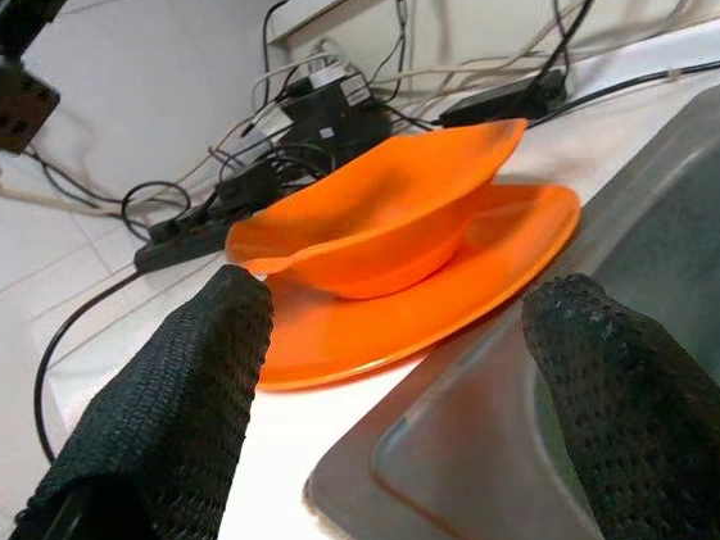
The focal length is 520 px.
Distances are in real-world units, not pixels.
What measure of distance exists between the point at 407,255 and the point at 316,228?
0.448 ft

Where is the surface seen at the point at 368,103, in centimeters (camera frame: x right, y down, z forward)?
(1.3, -23.7, 71.5)

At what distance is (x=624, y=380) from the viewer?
7.0cm

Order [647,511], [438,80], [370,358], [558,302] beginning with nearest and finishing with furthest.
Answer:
1. [647,511]
2. [558,302]
3. [370,358]
4. [438,80]

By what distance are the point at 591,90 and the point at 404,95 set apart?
28.4cm

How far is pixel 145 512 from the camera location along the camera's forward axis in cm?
5.8

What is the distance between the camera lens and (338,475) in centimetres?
19.9

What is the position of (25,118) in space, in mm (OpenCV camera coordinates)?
(-169, -77, 257)

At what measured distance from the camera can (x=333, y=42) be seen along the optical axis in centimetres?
80.3

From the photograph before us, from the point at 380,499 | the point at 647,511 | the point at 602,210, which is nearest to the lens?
the point at 647,511

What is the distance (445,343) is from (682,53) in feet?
1.262

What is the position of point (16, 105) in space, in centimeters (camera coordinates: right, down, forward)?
(-16.9, -8.1, 25.0)

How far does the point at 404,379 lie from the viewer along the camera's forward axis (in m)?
0.238

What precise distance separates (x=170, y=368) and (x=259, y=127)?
0.704 metres

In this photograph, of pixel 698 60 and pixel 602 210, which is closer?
pixel 602 210

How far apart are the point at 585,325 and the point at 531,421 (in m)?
0.123

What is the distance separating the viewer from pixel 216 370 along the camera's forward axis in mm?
73

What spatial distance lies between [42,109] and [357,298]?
0.647 feet

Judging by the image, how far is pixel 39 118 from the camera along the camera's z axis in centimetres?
26.3

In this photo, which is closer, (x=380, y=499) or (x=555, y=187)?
(x=380, y=499)

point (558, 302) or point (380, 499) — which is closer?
point (558, 302)

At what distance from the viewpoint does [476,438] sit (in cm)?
19.1

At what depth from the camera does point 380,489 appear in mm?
185
